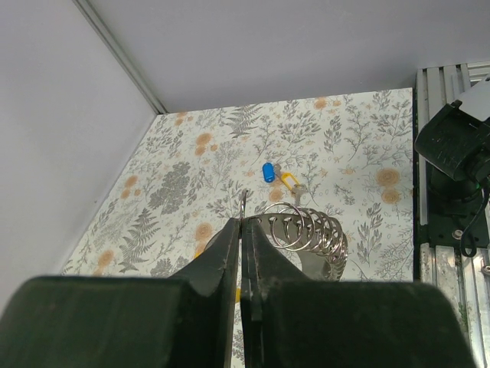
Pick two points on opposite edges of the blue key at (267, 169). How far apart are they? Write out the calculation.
Actual span ≈ 4.6 cm
Edges: (266, 162), (270, 183)
Apparent span = sqrt((270 - 266)^2 + (183 - 162)^2) = 21 px
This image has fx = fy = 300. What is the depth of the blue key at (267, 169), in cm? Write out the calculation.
Distance = focal length * actual span / apparent span = 300 * 4.6 / 21 = 65.7 cm
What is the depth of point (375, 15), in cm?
58.1
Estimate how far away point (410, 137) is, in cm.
54.6
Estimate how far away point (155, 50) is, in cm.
79.1
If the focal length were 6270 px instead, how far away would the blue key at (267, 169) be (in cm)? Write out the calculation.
Distance = focal length * actual span / apparent span = 6270 * 4.6 / 21 = 1373.4 cm
